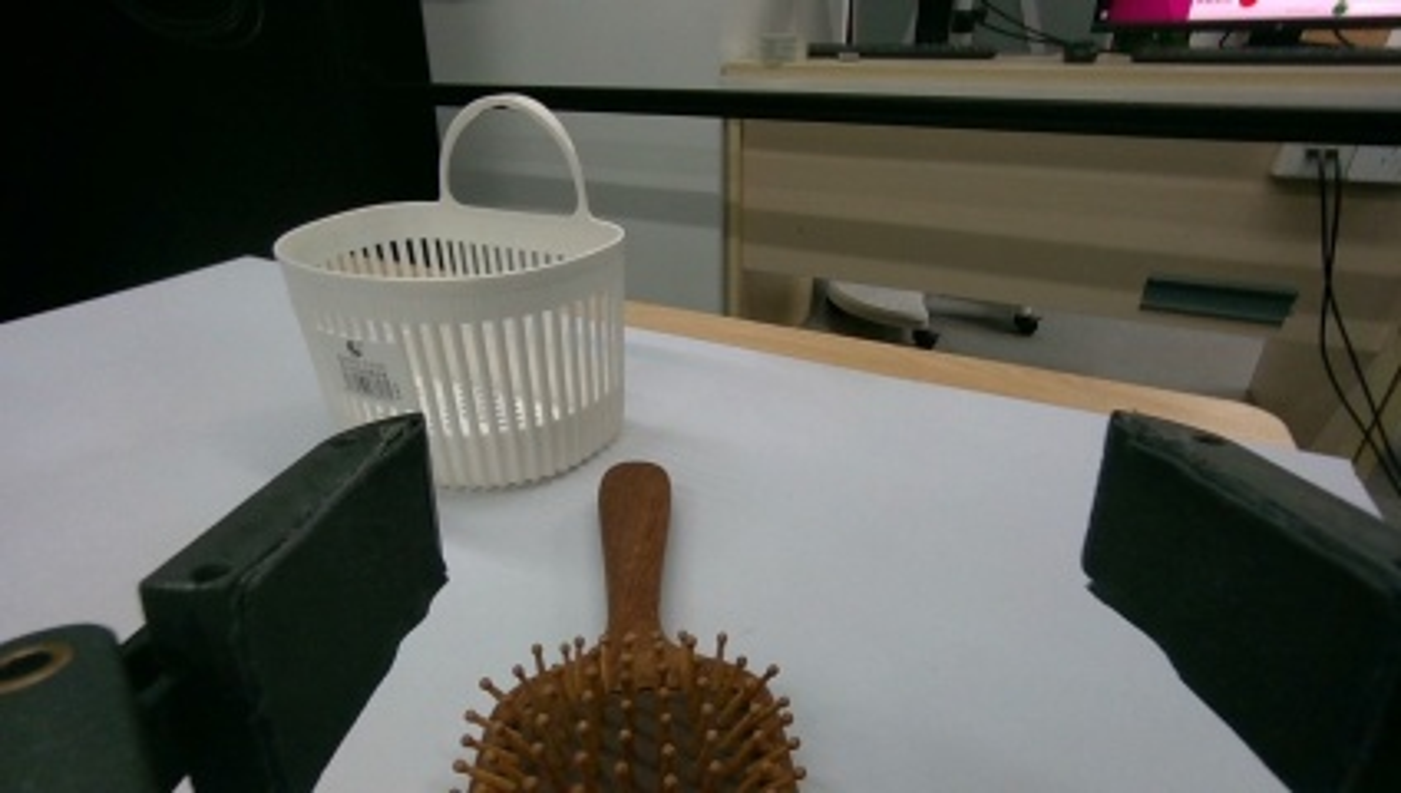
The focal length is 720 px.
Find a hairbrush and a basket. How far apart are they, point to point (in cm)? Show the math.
Hairbrush: at (645, 715), depth ≈ 17.8 cm
Basket: at (454, 295), depth ≈ 26.9 cm
Gap across the image ≈ 14.1 cm
Depth gap = 26.9 − 17.8 = 9.1 cm
Total distance = √(gap across the image² + depth gap²) = √(14.1² + 9.1²) = 16.8 cm
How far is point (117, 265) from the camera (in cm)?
127.8
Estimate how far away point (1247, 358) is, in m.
1.675
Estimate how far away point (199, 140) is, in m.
1.342
